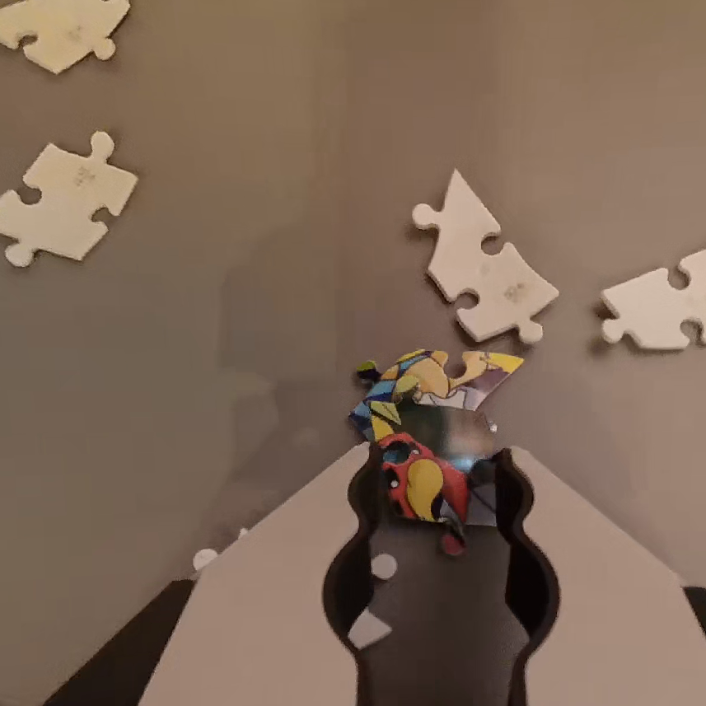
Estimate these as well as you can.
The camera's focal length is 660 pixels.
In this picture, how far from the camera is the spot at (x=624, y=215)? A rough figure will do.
17 cm

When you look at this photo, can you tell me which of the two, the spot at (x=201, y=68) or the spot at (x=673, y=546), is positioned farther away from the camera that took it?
the spot at (x=201, y=68)

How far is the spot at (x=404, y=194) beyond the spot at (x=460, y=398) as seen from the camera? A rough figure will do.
3 cm

